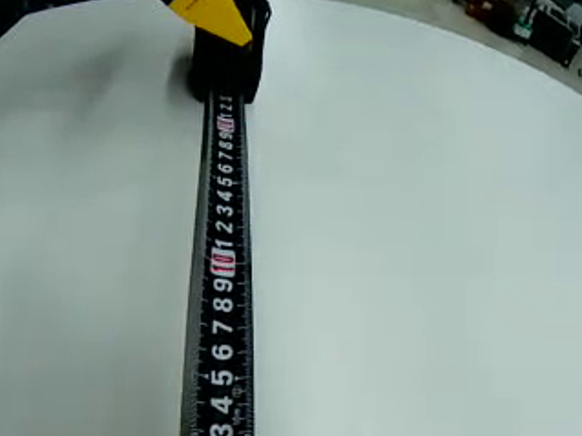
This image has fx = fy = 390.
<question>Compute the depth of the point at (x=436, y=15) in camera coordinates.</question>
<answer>3250 millimetres</answer>
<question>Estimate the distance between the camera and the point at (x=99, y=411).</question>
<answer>119 millimetres</answer>
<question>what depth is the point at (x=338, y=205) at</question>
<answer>207 millimetres</answer>
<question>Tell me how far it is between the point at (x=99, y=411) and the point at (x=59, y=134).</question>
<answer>181 millimetres</answer>
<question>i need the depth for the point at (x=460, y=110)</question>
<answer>318 millimetres</answer>
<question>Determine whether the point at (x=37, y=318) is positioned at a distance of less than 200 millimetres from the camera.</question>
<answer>Yes</answer>
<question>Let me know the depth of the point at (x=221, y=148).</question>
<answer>207 millimetres</answer>
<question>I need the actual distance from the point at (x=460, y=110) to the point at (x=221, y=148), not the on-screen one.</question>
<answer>229 millimetres</answer>
